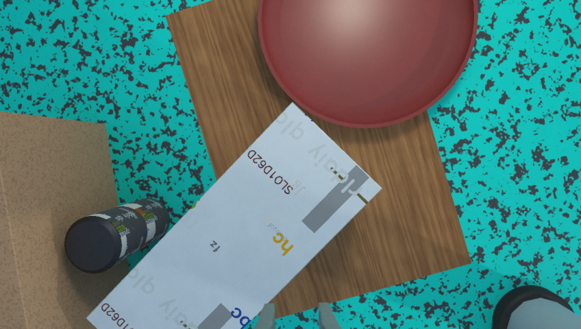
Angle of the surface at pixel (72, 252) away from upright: 89 degrees
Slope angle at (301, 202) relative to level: 0 degrees
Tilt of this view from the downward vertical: 3 degrees
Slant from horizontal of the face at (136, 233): 90 degrees
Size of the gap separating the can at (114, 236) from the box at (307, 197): 17 mm
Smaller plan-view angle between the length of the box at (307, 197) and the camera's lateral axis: 46 degrees
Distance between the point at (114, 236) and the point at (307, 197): 179 mm
